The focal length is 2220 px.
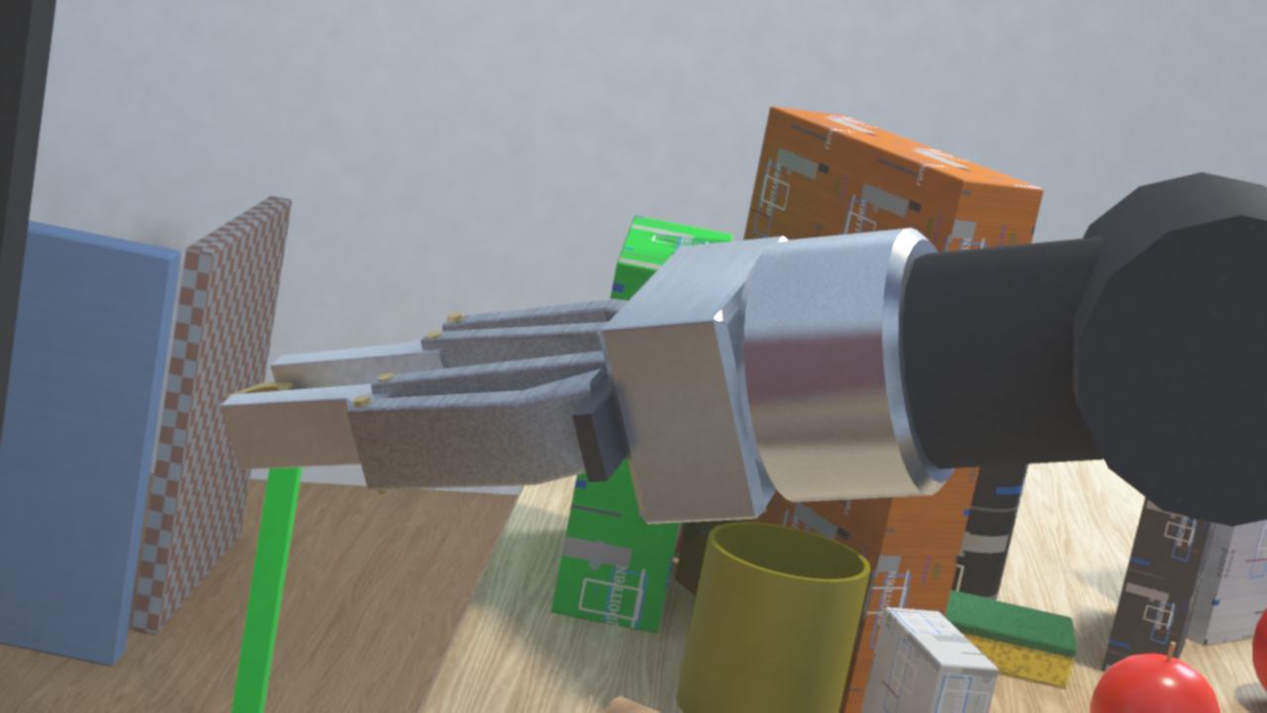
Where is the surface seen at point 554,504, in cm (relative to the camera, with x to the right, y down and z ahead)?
(-5.0, 9.5, 142.1)

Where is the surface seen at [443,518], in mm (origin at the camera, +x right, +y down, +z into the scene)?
(-369, 315, 4316)

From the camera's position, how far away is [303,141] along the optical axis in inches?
164.45

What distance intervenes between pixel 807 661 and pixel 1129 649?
0.949ft

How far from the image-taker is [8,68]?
2.194 m

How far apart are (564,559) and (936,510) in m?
0.210

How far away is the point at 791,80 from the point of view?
177.75 inches

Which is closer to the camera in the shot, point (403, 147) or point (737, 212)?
point (403, 147)

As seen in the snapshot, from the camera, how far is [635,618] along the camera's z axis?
122.4 centimetres

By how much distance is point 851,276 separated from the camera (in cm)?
54.1

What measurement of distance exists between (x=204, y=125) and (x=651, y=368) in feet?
12.014

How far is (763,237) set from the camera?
1253 mm

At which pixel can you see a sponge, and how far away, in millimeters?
(1017, 637), 1260 millimeters

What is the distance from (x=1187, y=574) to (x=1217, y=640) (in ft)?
0.446

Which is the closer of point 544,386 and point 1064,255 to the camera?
point 1064,255

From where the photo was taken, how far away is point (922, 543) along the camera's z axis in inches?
45.21

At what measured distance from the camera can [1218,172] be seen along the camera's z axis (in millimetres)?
4968

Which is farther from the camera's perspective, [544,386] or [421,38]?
[421,38]
